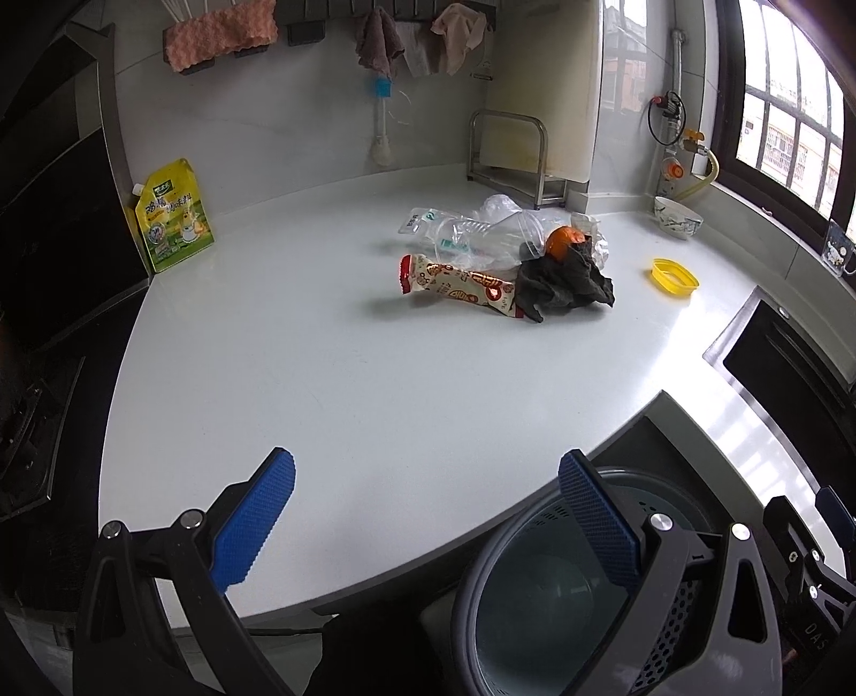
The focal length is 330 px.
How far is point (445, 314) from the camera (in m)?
0.301
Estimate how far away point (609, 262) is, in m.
0.388
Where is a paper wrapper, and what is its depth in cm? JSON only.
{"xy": [420, 274], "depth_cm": 27.7}
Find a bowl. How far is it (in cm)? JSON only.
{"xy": [675, 218], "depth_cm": 46.1}
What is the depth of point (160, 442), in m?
0.196
